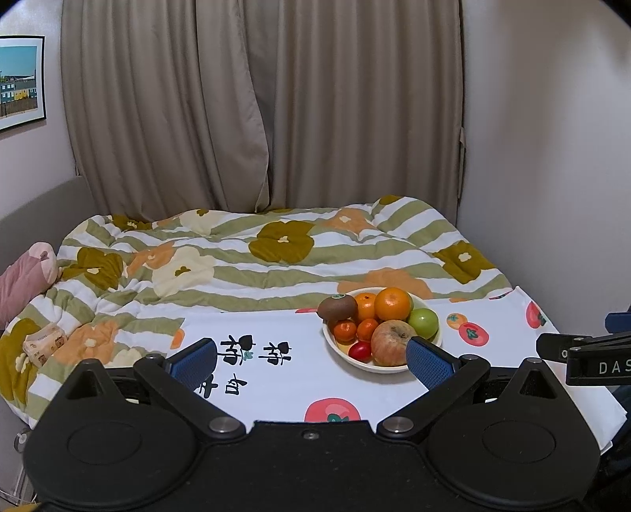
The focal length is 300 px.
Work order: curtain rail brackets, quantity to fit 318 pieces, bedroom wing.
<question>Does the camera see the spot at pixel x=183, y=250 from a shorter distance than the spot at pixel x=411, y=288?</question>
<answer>no</answer>
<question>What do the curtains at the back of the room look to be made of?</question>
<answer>They look to be made of a heavy woven fabric.</answer>
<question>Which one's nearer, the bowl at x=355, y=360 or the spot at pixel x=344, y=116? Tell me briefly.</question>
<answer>Looks like the bowl at x=355, y=360.</answer>
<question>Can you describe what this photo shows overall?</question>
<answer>A black gripper with blue pads is in front of a white cloth printed with red fruit and dark lettering, where a white dish of assorted fruit sits. Behind it is a bed with a striped, flowered quilt. Closed grey-brown curtains hang at the back, and part of a framed picture is on the left wall.</answer>
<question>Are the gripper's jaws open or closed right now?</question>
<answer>They are open.</answer>
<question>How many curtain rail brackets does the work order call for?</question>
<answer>The work order calls for 318 pieces.</answer>
